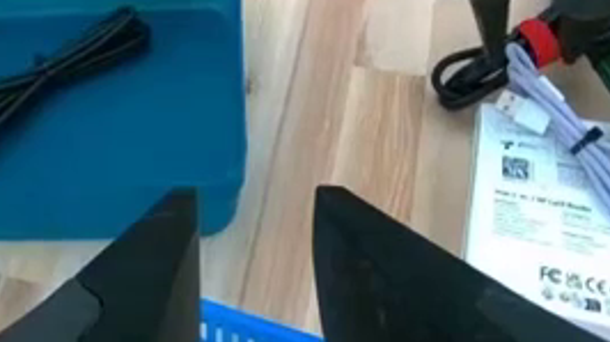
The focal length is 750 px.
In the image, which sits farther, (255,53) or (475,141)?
(255,53)

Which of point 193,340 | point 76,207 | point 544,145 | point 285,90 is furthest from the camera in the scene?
point 285,90

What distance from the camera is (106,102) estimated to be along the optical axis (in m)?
0.441

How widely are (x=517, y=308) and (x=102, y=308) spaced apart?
39mm

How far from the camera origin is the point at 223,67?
0.457 meters

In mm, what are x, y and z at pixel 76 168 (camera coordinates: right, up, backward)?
(-131, 1, -414)

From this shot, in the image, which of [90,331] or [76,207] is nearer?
[90,331]

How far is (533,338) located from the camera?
0.226 feet

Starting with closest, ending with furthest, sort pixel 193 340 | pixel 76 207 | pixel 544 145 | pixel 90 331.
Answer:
1. pixel 90 331
2. pixel 193 340
3. pixel 76 207
4. pixel 544 145

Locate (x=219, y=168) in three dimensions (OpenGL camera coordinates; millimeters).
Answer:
(-49, 2, -418)

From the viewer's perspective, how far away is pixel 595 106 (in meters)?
0.452

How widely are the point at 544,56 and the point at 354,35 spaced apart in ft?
0.374

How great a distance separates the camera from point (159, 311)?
7.0 centimetres

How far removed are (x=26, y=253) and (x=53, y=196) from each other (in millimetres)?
57

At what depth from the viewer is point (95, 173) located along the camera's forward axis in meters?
0.414

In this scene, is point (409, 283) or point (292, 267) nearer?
point (409, 283)

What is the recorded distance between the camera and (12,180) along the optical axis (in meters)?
0.408

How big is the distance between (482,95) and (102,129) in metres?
0.220

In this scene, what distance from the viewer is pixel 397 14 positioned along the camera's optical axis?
0.489m

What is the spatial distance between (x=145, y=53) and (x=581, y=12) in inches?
10.75

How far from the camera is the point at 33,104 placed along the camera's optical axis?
43.7 cm

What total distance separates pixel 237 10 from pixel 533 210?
0.190m

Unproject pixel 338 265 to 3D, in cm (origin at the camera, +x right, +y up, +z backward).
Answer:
(0.4, -1.1, -9.5)
